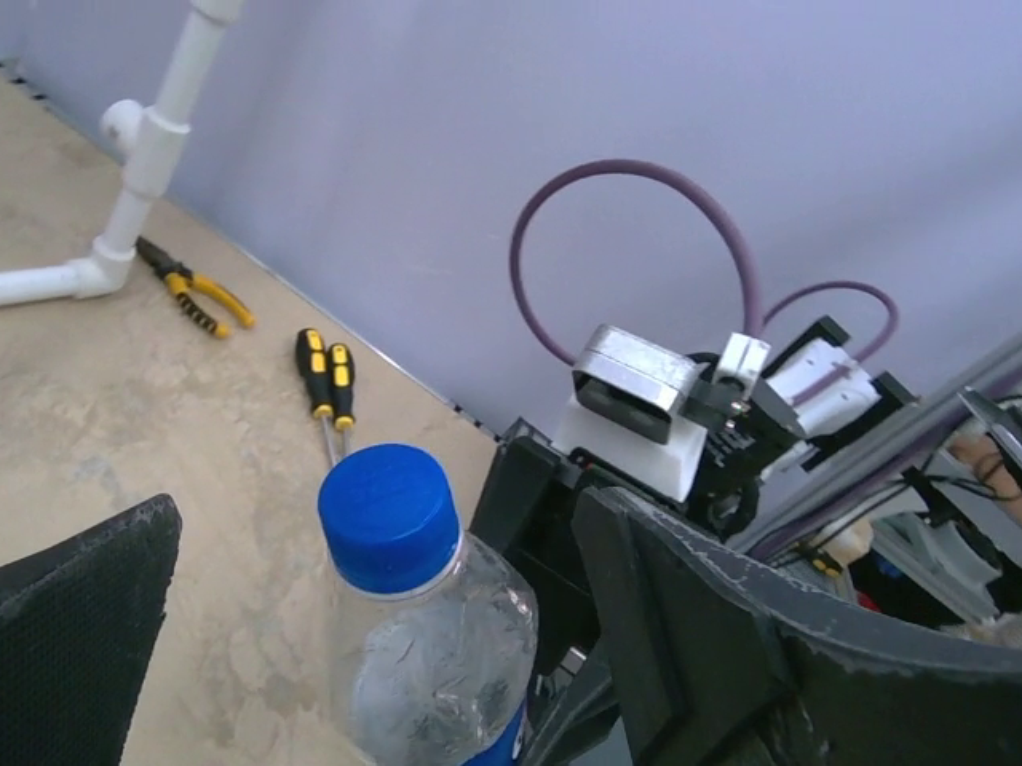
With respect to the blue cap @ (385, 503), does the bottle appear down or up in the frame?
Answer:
down
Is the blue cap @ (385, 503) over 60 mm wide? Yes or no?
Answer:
no
